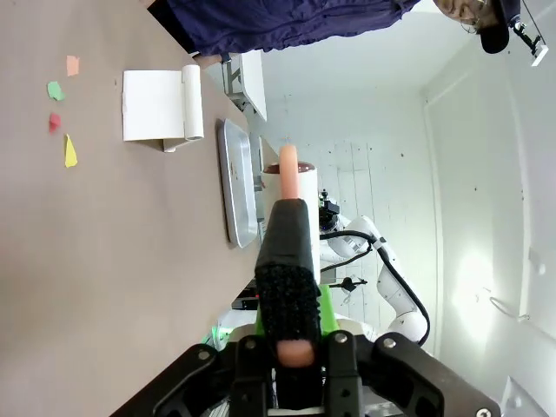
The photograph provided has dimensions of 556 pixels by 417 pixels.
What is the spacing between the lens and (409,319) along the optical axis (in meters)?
0.990

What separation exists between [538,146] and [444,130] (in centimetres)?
191.2

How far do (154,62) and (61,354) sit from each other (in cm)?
45.3

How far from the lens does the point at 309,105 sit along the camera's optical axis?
424.9cm

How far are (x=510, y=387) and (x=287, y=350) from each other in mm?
3258

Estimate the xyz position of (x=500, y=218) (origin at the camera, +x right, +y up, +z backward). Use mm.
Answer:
(2029, 60, -2460)

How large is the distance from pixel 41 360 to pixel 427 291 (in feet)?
15.502

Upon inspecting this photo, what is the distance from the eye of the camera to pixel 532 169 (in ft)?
6.183

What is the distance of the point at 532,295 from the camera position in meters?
1.948

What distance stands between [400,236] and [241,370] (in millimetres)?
4444

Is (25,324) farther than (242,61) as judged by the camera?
No

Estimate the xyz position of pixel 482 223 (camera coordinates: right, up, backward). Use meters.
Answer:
(2.106, 0.013, -2.880)

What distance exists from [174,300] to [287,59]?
3.722 meters

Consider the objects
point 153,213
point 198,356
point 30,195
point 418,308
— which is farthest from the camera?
point 418,308

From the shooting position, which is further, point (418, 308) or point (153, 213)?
point (418, 308)

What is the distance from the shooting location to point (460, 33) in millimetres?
2469

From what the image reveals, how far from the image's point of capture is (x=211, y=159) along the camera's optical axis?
732mm

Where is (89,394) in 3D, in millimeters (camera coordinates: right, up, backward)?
(-202, -177, -249)

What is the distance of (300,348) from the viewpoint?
0.339ft

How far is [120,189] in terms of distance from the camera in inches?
14.19

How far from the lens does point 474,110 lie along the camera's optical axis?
8.772 ft

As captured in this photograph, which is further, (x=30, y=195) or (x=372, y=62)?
(x=372, y=62)

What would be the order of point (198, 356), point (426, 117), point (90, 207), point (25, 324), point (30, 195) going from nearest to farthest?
1. point (198, 356)
2. point (25, 324)
3. point (30, 195)
4. point (90, 207)
5. point (426, 117)
